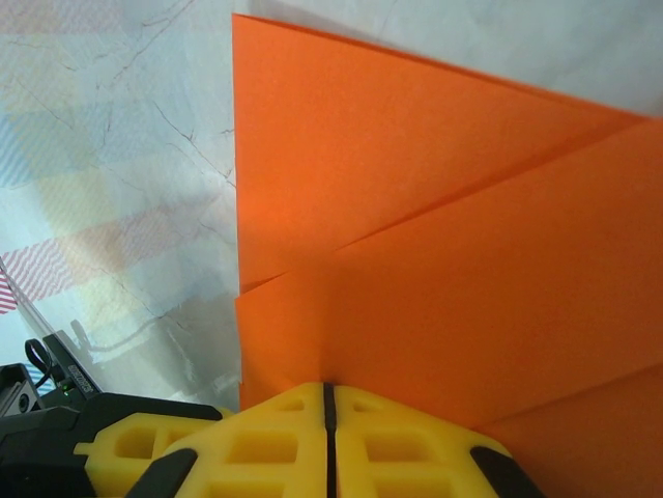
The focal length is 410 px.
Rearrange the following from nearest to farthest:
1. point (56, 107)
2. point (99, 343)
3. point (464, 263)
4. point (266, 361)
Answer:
point (464, 263) < point (266, 361) < point (56, 107) < point (99, 343)

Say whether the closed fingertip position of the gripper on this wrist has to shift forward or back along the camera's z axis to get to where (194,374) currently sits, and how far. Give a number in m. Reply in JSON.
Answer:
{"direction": "forward", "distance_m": 0.063}

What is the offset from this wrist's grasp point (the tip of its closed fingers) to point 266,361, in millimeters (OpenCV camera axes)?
(-17, -7, 11)

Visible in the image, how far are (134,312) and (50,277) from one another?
0.570 feet

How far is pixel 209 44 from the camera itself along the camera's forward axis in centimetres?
7.9

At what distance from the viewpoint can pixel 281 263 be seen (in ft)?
0.276

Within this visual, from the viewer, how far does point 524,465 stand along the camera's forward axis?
6.2cm

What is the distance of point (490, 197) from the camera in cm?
5.0

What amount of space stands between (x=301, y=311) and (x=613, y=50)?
65 mm

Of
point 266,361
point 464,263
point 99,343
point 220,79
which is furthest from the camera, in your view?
point 99,343

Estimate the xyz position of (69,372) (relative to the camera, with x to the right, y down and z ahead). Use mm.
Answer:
(-236, 112, 371)

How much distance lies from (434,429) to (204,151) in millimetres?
74

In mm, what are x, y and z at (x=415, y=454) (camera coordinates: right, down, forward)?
(15, 34, 68)

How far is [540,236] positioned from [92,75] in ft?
0.427

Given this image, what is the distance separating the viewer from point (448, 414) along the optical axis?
69mm

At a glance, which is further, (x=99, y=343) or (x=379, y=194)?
(x=99, y=343)

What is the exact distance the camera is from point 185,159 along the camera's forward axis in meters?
0.101

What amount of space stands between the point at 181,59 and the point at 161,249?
6.6 centimetres

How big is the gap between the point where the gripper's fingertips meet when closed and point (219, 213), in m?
0.052

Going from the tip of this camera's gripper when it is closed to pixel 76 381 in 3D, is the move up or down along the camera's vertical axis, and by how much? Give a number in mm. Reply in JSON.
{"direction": "down", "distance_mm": 83}

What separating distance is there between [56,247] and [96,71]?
0.169 metres

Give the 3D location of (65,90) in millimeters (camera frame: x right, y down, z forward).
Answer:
(-91, -56, 140)

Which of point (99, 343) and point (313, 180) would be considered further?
point (99, 343)

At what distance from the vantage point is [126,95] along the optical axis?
4.35 inches

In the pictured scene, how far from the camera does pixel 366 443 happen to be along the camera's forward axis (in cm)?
6.6

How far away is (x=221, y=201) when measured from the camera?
0.317 feet
